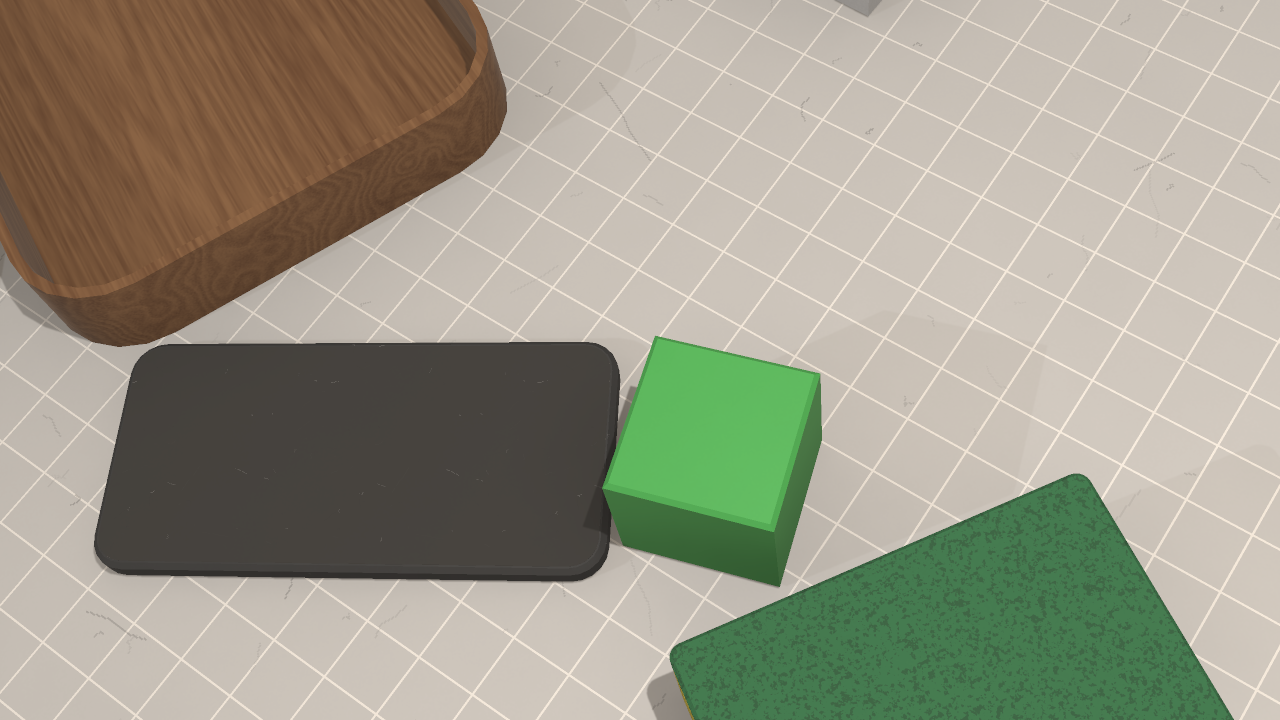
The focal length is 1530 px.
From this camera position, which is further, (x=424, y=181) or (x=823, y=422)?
(x=424, y=181)

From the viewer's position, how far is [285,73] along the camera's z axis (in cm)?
50.5

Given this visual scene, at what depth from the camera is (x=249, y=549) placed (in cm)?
42.4

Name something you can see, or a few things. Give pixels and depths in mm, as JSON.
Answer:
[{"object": "phone", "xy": [364, 461], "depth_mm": 432}]

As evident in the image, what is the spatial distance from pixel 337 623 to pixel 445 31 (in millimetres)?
200

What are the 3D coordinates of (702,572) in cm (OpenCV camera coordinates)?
(1.7, 5.7, 41.4)

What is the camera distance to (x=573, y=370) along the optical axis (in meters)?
0.437

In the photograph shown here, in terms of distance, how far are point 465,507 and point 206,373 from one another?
0.302 ft

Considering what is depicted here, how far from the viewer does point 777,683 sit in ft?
1.186

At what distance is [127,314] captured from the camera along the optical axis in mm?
452

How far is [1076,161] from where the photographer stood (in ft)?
1.505

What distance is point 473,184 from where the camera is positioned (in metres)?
0.480

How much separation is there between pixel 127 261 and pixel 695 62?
18.9 centimetres

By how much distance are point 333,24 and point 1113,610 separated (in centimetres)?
31.3

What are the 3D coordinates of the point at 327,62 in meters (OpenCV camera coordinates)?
(-0.103, -0.098, 0.505)

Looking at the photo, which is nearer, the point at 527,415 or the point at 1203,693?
the point at 1203,693

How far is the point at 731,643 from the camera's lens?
0.367 m

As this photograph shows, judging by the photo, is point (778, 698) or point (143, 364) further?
point (143, 364)
